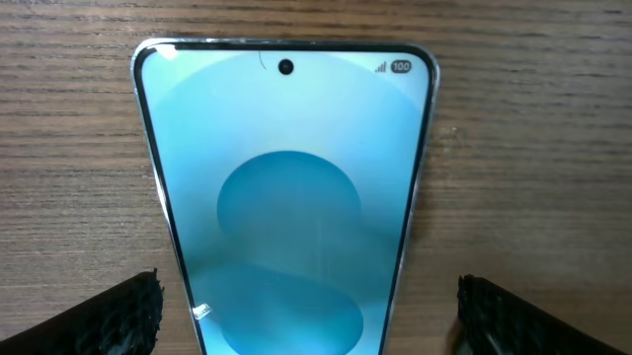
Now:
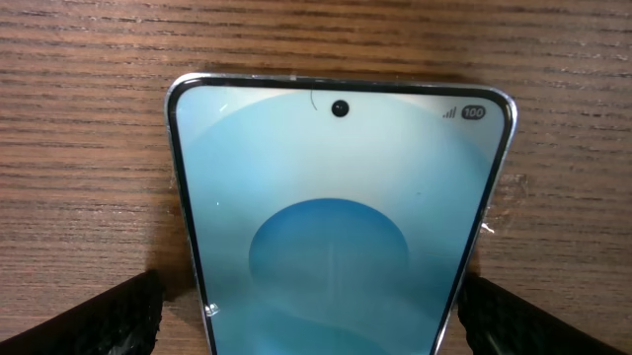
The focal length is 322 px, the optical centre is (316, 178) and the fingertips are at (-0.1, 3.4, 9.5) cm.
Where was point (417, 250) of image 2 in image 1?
[366, 197]
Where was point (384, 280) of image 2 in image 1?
[342, 227]
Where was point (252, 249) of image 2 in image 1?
[219, 203]
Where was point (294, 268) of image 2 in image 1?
[259, 219]
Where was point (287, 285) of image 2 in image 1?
[254, 235]
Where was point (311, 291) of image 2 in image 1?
[276, 240]
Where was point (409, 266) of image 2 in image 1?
[361, 212]
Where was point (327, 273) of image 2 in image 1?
[289, 221]
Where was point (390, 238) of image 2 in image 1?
[342, 186]
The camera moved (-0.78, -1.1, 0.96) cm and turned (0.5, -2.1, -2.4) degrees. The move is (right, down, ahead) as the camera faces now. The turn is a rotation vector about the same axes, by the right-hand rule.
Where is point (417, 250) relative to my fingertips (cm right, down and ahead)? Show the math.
Same point in image 1: (366, 197)
Lens distortion: small
Without the rotation = (366, 197) rotated by (-0.5, 2.1, 2.4) degrees = (377, 202)
Disparity in y = 202 - 250 = -48 px
Pixels from centre = 202 - 178 = 24 px
Depth = (focal length * move down - pixels from centre * move ahead) / disparity = (322 * (-1.1) - 24 * 0.96) / (-48) = (-354.2 - 23.04) / (-48) = -377.24 / (-48) = 7.9 cm
Right of the camera = (x - centre x) * depth / focal length = (417 - 316) * 7.9 / 322 = 2.5 cm
Down from the camera = (y - centre y) * depth / focal length = (250 - 178) * 7.9 / 322 = 1.8 cm
From the fingertips = (right, down, depth) - fingertips = (2.5, 1.8, 7.9) - (-0.1, 3.4, 9.5) = (2.6, -1.6, -1.6) cm
Between the fingers? no
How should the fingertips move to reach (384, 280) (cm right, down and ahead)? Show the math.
Same point in image 1: (342, 227)
Lens distortion: small
Without the rotation = (342, 227) rotated by (-0.5, 2.1, 2.4) degrees = (352, 231)
Disparity in y = 231 - 280 = -49 px
Pixels from centre = 231 - 178 = 53 px
Depth = (focal length * move down - pixels from centre * move ahead) / disparity = (322 * (-1.1) - 53 * 0.96) / (-49) = (-354.2 - 50.88) / (-49) = -405.08 / (-49) = 8.3 cm
Right of the camera = (x - centre x) * depth / focal length = (384 - 316) * 8.3 / 322 = 1.8 cm
Down from the camera = (y - centre y) * depth / focal length = (280 - 178) * 8.3 / 322 = 2.6 cm
From the fingertips = (right, down, depth) - fingertips = (1.8, 2.6, 8.3) - (-0.1, 3.4, 9.5) = (1.9, -0.8, -1.2) cm
Between the fingers? maybe
